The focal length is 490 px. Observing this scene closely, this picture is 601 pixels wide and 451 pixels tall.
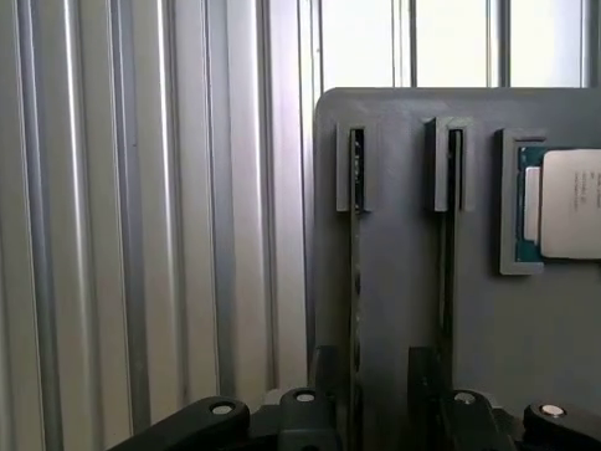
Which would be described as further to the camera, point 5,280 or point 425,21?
point 5,280

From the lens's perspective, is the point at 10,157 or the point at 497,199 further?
the point at 10,157

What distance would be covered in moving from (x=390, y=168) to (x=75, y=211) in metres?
0.138

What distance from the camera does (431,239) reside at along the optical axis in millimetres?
198

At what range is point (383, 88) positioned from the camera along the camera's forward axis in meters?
0.197

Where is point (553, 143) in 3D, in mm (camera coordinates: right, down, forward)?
(103, -33, 192)

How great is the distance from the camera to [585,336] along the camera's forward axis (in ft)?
0.642

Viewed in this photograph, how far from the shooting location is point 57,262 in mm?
221

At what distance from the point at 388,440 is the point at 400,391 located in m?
0.022

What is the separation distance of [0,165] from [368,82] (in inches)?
6.46

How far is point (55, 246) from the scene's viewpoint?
0.221 m

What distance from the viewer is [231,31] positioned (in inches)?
8.24

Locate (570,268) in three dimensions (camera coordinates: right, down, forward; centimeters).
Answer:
(11.2, 1.8, 19.4)

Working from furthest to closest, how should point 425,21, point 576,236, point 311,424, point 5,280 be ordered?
1. point 5,280
2. point 425,21
3. point 576,236
4. point 311,424

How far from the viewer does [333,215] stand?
8.05 inches

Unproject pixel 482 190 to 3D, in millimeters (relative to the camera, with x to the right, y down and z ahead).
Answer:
(74, -14, 195)

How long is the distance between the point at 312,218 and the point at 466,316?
0.077 metres

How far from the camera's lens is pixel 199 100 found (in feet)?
0.698

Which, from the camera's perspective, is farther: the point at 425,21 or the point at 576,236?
the point at 425,21

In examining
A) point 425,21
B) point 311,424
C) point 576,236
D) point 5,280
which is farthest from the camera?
point 5,280

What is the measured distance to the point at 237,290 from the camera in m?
0.216

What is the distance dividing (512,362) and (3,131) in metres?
0.240

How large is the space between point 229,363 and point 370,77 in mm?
138
